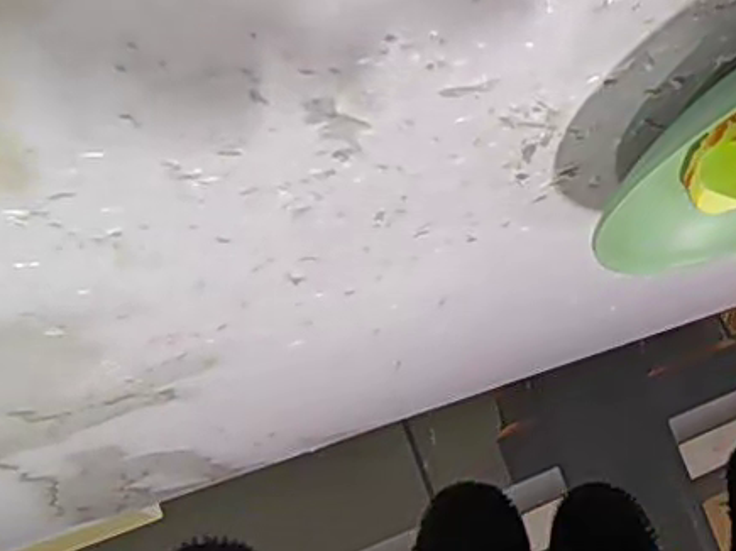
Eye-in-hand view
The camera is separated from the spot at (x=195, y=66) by 0.16 m.
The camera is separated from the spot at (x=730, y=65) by 0.22 m.
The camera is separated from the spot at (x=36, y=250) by 0.20 m.
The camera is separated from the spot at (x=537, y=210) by 0.28 m.
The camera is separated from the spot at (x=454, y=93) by 0.19 m.
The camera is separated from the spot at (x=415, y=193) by 0.24 m.
